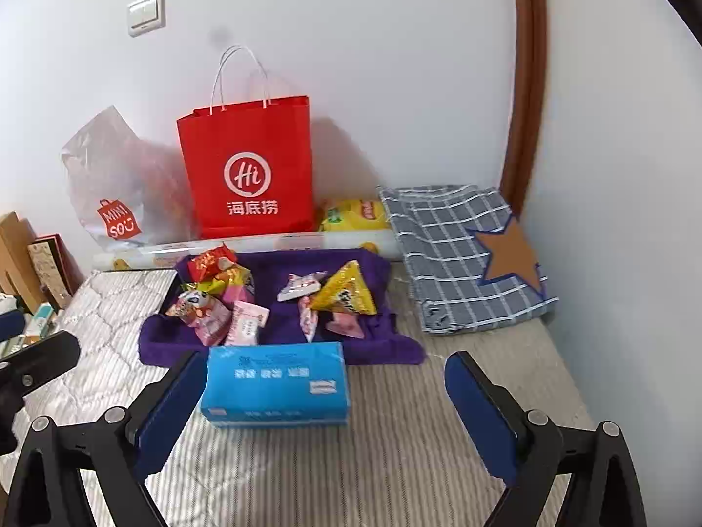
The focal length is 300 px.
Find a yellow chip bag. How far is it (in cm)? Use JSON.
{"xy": [345, 292], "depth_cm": 37.6}
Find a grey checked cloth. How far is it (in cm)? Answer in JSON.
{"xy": [432, 220], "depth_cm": 53.7}
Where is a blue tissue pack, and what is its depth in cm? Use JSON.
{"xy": [264, 385], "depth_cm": 28.8}
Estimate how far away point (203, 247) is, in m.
0.510
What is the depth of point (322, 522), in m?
0.219
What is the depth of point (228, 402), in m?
0.272
